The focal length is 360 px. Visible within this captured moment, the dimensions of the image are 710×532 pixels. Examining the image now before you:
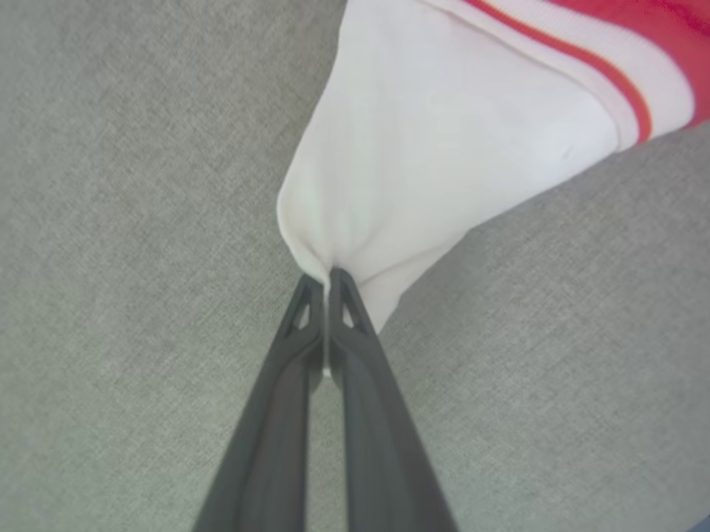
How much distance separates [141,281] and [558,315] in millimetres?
178

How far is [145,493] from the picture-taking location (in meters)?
0.178

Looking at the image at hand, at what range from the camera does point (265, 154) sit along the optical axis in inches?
5.60

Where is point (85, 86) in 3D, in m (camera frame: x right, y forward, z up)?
(-0.117, 0.146, 0.078)

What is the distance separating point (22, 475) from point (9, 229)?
137 mm

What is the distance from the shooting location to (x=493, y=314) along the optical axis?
0.149 meters

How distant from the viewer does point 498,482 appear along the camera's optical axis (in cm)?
16.8

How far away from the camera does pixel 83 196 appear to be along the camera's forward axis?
0.502ft

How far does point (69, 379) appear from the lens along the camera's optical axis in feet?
0.556

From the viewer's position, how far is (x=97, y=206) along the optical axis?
15.3 centimetres

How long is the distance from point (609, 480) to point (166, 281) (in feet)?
0.729

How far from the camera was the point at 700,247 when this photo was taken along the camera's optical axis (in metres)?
0.142

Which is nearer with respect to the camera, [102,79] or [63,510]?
[102,79]

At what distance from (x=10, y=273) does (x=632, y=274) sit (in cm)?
27.9

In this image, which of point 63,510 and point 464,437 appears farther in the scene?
point 63,510

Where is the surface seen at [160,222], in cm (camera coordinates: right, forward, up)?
(-8.4, 15.1, 1.9)

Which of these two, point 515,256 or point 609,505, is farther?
point 609,505
